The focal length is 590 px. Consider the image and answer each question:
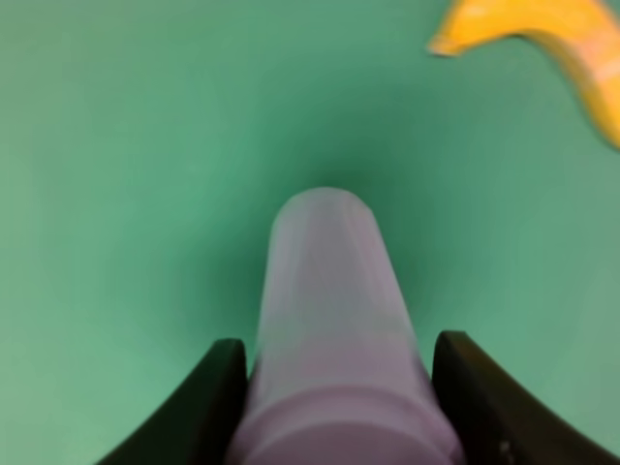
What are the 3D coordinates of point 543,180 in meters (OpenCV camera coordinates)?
(0.165, -0.034, 0.418)

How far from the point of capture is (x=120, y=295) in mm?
316

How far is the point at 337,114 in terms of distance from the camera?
0.342 m

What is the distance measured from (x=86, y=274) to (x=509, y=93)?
0.924ft

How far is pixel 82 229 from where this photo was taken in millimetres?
300

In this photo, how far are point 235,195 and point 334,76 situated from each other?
8.8cm

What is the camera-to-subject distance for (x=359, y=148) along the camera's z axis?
0.353m

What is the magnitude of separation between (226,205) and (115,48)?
0.097 m

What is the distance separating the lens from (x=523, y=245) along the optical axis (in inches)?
16.74

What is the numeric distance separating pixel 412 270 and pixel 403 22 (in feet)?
0.509

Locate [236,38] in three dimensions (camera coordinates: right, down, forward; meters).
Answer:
(-0.038, -0.100, 0.309)

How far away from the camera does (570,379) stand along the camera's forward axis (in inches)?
18.92

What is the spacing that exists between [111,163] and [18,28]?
2.84 inches

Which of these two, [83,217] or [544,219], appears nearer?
[83,217]

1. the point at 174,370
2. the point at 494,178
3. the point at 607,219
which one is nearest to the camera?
the point at 174,370

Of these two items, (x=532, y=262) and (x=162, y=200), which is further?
(x=532, y=262)

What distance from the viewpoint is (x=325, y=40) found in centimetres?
32.8

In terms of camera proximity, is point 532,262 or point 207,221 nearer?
point 207,221

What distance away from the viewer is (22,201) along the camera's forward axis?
0.939 ft

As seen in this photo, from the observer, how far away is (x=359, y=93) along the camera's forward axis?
345 millimetres

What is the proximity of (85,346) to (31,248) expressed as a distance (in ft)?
0.196

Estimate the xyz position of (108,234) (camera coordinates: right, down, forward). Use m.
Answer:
(-0.103, 0.003, 0.306)

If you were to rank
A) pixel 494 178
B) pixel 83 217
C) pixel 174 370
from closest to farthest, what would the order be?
pixel 83 217, pixel 174 370, pixel 494 178
